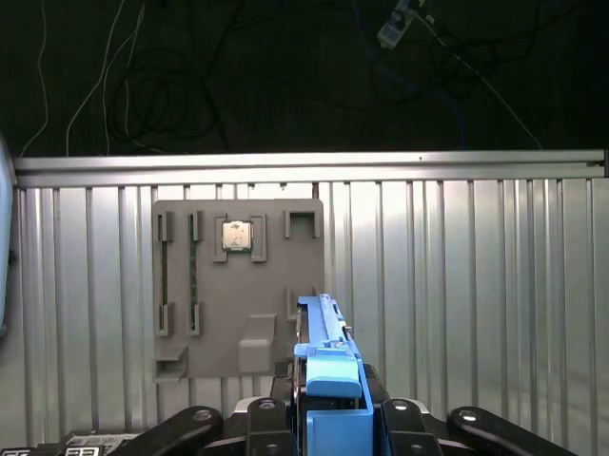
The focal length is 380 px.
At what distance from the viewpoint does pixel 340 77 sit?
51.19 inches

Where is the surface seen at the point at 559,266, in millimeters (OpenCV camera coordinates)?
(330, 44, 483)

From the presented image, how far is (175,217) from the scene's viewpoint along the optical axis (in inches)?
17.74

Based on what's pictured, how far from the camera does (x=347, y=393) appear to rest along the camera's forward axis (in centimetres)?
12.2

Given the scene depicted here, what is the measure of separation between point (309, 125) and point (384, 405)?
49.54 inches

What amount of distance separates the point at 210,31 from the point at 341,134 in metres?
0.571

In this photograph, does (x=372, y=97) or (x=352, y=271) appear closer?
(x=352, y=271)

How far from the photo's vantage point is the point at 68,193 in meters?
0.456

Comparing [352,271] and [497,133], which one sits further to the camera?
[497,133]

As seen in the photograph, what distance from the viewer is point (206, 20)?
4.213ft

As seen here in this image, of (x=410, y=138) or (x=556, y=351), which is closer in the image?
(x=556, y=351)

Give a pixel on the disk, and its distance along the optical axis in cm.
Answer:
(328, 373), 12.4 cm

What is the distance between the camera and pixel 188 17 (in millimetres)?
1285

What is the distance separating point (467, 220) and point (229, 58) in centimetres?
110.4

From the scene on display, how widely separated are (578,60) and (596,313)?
1.266 m

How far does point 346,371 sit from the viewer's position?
4.96 inches

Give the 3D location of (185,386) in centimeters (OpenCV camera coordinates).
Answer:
(-14.7, 18.9, 46.1)

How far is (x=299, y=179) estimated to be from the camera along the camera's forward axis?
0.468 m
